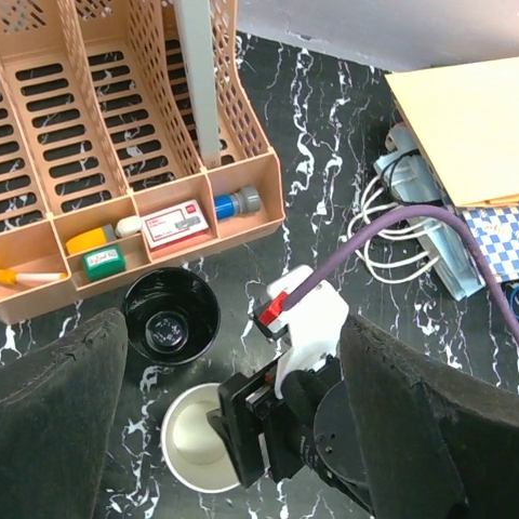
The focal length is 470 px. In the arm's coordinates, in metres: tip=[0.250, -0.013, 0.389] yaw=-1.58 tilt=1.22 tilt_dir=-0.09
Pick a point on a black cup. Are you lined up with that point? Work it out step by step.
Black cup: at (169, 308)
Where the gripper would land if lowered vertically: (168, 394)
Offset right in the image ≈ -0.005 m
Offset up in the image ≈ 0.087 m
Image right, in the arm's axes = (cos(yaw), sin(yaw)) = (cos(-1.58), sin(-1.58)) = (-0.009, -1.000)
Image up, in the arm's axes = (-sin(yaw), cos(yaw)) = (1.000, -0.009)
Move = offset right × image right + offset up × image up = -0.005 × (-0.009, -1.000) + 0.087 × (1.000, -0.009) = (0.087, 0.004) m
New position = tip + move = (0.250, -0.013) + (0.087, 0.004) = (0.337, -0.009) m
Distance to move = √(0.087² + 0.004²) = 0.087 m
Lined up (within 0.02 m)? 0.087 ≥ 0.02, so no
